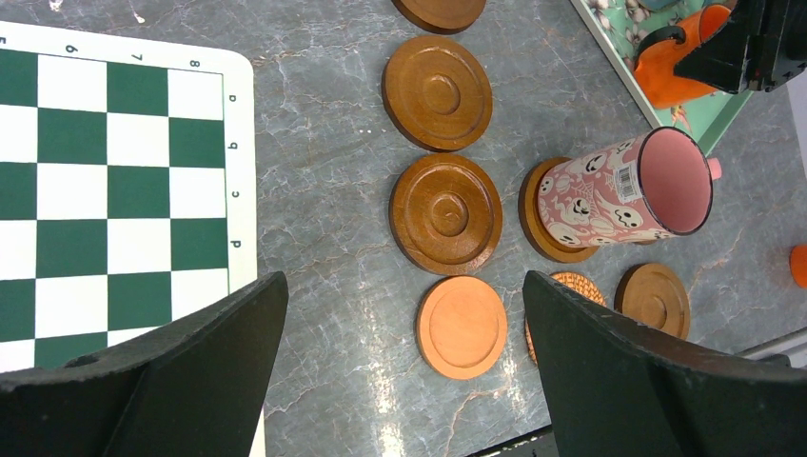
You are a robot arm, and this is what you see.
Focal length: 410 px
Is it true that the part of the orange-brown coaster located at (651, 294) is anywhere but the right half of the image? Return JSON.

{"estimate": "no"}

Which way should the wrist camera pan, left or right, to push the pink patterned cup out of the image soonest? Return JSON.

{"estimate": "left"}

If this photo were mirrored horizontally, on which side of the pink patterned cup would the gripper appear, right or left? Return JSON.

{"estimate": "right"}

